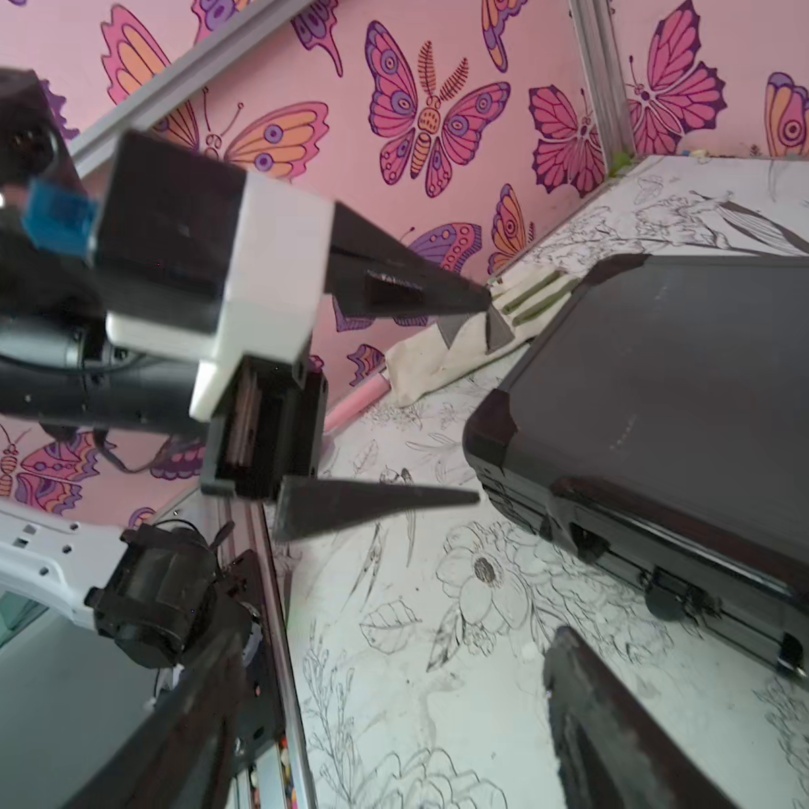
how far left or right do the fingers have to go to be in line with the black corner cap at pixel x=488, y=428
(in millimetres) A rough figure will do. Say it as you would aloud.

sixty-five millimetres to the right

Which way to the large grey case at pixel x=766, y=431 from the tool tip, left or right?

right

I need the approach-axis distance from the fingertips to the black corner cap at pixel x=488, y=428. (in millimetres) A rough figure will do. Say it as you would aloud.

two hundred nineteen millimetres

